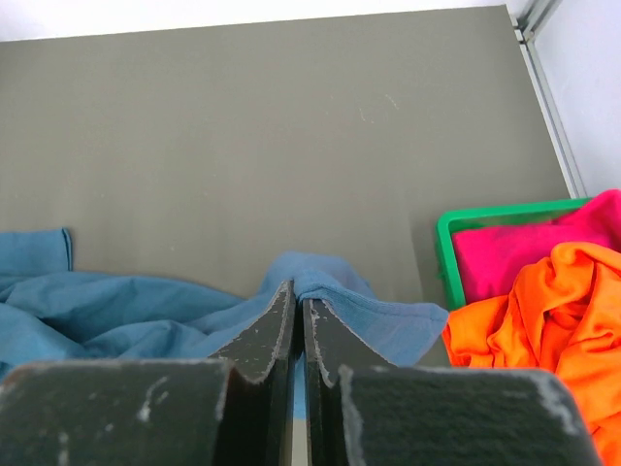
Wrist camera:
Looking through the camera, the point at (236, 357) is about three inches away.
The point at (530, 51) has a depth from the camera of twenty-four inches.
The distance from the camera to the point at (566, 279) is twelve inches.
